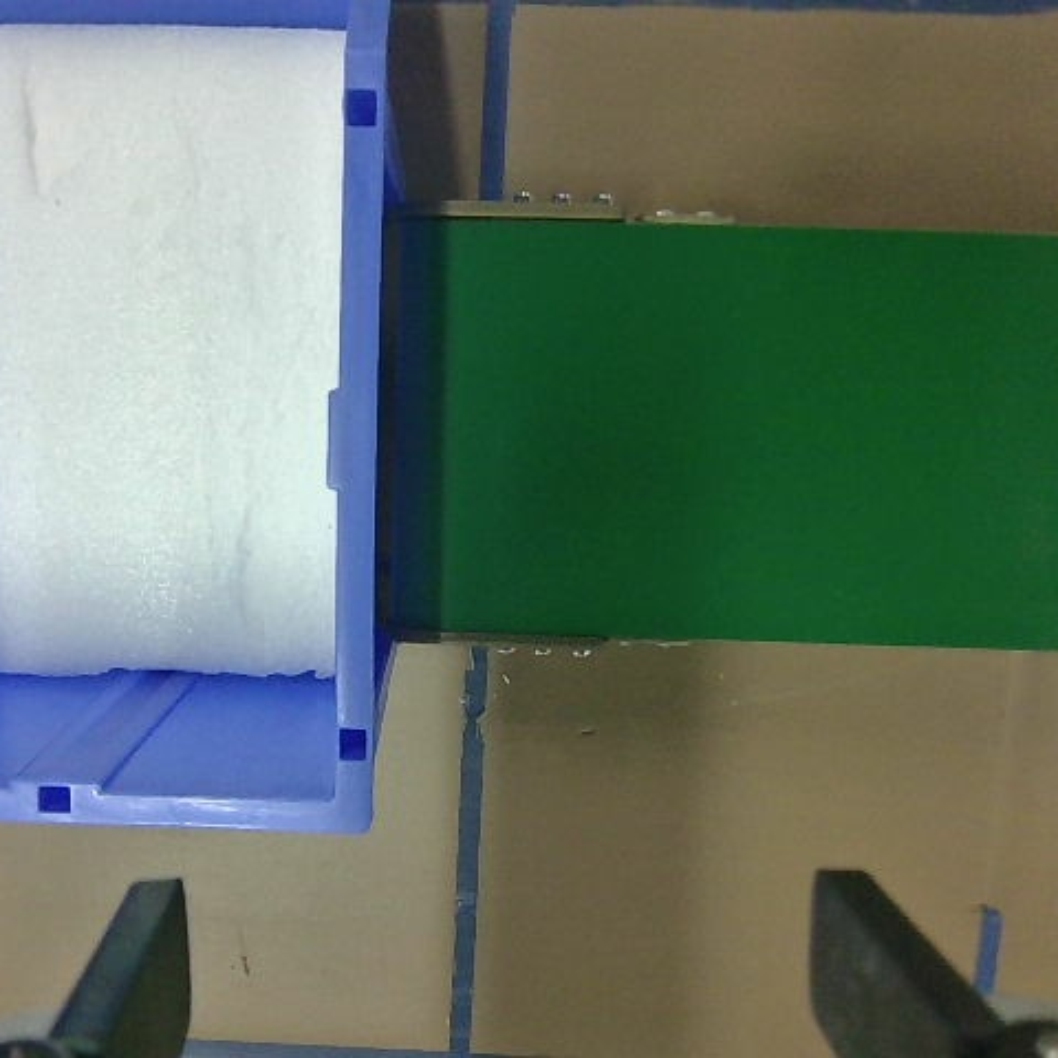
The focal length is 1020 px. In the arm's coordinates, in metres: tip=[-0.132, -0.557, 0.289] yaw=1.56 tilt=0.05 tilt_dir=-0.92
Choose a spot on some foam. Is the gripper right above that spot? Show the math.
Foam: at (144, 175)
Spot straight below the gripper: (469, 610)
Error right in the picture ≈ -0.125 m
Error up in the picture ≈ 0.164 m
Picture right, in the arm's axes = (cos(yaw), sin(yaw)) = (cos(1.56), sin(1.56)) = (0.011, 1.000)
Picture up, in the arm's axes = (-sin(yaw), cos(yaw)) = (-1.000, 0.011)
Move = error right · picture right + error up · picture up = -0.125 · (0.011, 1.000) + 0.164 · (-1.000, 0.011) = (-0.165, -0.123) m
New position = tip + move = (-0.132, -0.557) + (-0.165, -0.123) = (-0.297, -0.680) m
Distance to move = √((-0.165)² + (-0.123)²) = 0.206 m
Lined up (within 0.02 m)? 0.206 ≥ 0.02, so no
